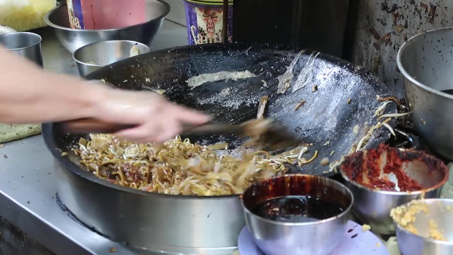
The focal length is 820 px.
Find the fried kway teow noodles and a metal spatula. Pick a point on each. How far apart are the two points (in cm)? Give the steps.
Fried kway teow noodles: pixel (180, 164), depth ≈ 127.0 cm
Metal spatula: pixel (244, 129), depth ≈ 138.9 cm
Gap across the image ≈ 11.5 cm
Depth gap = 138.9 - 127.0 = 11.9 cm
Straight-line distance = √(gap across the image² + depth gap²) = √(11.5² + 11.9²) = 16.5 cm
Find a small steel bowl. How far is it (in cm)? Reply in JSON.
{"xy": [387, 200], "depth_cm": 104.9}
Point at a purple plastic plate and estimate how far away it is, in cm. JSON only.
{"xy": [344, 246], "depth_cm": 105.3}
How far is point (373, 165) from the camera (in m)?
1.13
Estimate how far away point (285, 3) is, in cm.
146.8
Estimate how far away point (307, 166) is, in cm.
130.7
